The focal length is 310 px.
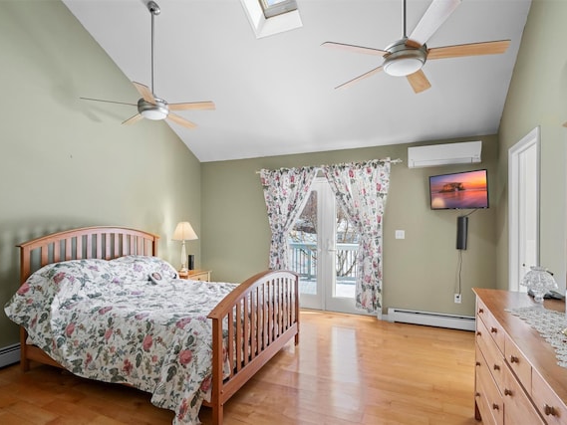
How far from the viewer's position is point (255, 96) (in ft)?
12.4

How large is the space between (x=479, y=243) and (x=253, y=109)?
3.29m

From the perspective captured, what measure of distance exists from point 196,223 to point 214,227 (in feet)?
1.02

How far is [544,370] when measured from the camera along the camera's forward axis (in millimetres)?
1018

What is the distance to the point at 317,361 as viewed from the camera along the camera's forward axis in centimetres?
291

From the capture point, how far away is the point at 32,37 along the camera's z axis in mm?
2930

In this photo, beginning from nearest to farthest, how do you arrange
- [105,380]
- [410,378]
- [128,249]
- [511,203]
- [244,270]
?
[105,380] < [410,378] < [511,203] < [128,249] < [244,270]

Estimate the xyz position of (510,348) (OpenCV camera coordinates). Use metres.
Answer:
(0.98, 0.59, 1.34)

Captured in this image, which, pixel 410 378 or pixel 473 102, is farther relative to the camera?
pixel 473 102

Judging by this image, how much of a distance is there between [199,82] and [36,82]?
5.27 feet

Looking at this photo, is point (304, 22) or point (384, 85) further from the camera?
point (384, 85)

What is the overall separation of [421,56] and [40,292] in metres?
3.38

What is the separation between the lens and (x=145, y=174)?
4.18 metres

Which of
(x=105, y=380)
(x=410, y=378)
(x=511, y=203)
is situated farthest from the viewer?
(x=511, y=203)

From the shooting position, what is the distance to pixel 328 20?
2.79 meters

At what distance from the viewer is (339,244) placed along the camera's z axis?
4541 millimetres

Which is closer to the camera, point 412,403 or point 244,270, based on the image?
point 412,403

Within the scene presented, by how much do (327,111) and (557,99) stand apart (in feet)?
7.31

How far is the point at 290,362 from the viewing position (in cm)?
290

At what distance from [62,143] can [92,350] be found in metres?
2.17

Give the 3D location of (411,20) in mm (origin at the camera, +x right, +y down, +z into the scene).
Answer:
(1118, -1688, 2713)

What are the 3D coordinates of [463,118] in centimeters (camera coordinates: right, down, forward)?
(212, -110, 364)

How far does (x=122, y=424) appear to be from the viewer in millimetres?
1997
